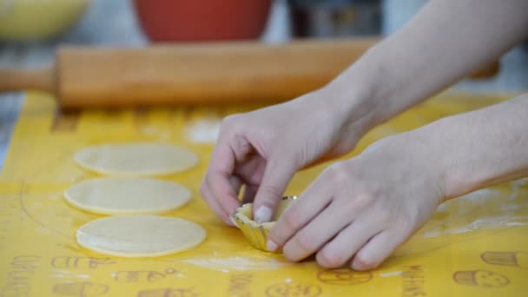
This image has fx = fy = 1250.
> What's the depth of the round dough disc seen at (140,235) in this frame in m? Round it.
approx. 0.93 m
> What's the camera's distance to pixel (19,163) in m? Round it.
approx. 1.10 m
> What's the camera's distance to pixel (9,224) in m? Round it.
approx. 0.96 m
> distance camera pixel (399,87)
Answer in m. Round it.
approx. 1.00 m
